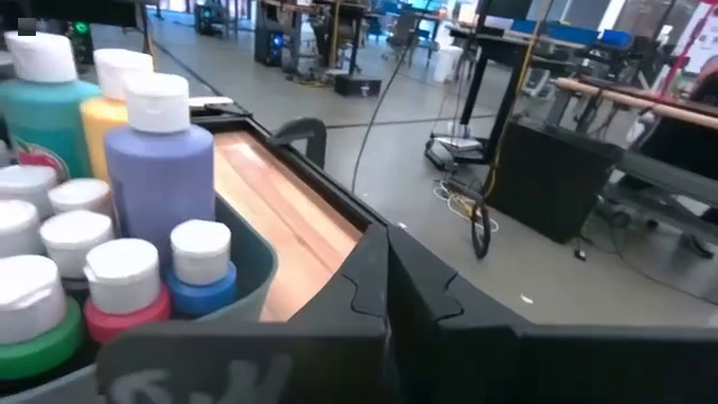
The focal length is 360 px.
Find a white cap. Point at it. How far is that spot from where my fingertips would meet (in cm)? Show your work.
Where the fingertips would meet: pixel (391, 265), depth ≈ 10.9 cm
White cap: pixel (155, 90), depth ≈ 16.4 cm
Forward = object depth - fingertip depth = 16.4 - 10.9 = 5.5 cm
Right of the fingertips ≈ -10.2 cm
Down from the fingertips ≈ -7.0 cm
Straight-line distance = sqrt(forward^2 + right^2 + down^2) = sqrt(5.5^2 + (-10.2)^2 + (-7.0)^2) = 13.5 cm
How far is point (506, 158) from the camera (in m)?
2.215
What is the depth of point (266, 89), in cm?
402.0
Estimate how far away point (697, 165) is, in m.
2.004
